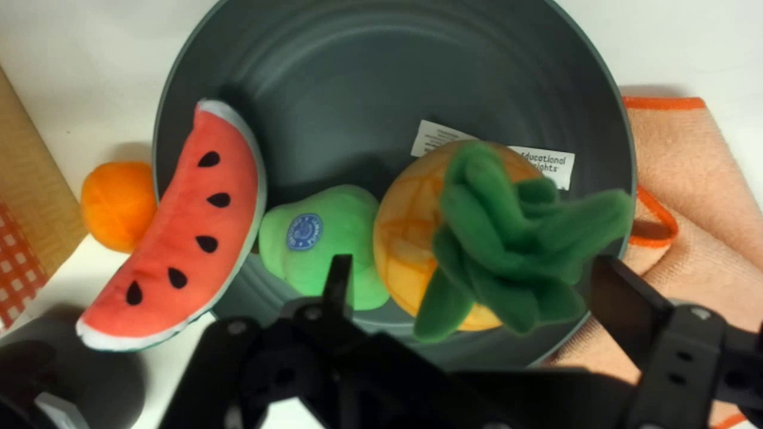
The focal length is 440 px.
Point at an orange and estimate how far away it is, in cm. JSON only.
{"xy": [120, 206], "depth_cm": 24.4}
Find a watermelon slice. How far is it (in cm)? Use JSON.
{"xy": [191, 238], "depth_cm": 21.7}
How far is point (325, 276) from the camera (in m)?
0.212
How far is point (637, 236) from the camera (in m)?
0.219
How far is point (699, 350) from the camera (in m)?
0.093
